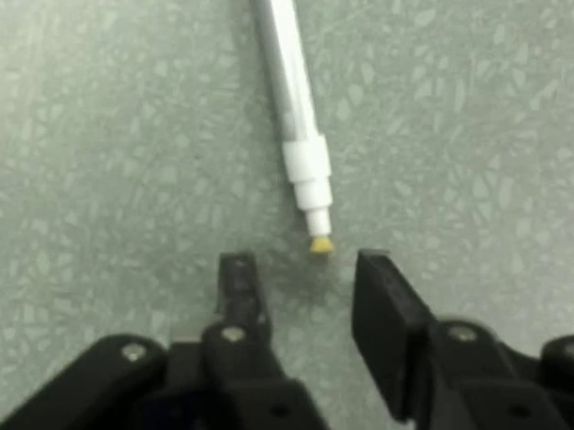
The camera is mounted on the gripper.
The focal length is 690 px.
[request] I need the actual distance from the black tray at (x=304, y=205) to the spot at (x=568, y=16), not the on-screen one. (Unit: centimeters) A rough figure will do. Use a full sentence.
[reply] I'd need a view that shows the black tray, and this one doesn't.
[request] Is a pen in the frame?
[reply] Yes.
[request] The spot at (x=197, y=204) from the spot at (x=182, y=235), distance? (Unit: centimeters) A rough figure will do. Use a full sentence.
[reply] The segment joining the spot at (x=197, y=204) and the spot at (x=182, y=235) has a length of 1 cm.
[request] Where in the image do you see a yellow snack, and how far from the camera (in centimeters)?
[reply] I don't see any yellow snack in this image.
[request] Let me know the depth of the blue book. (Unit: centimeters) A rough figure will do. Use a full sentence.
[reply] I can't answer that: there isn't a blue book in the photo.
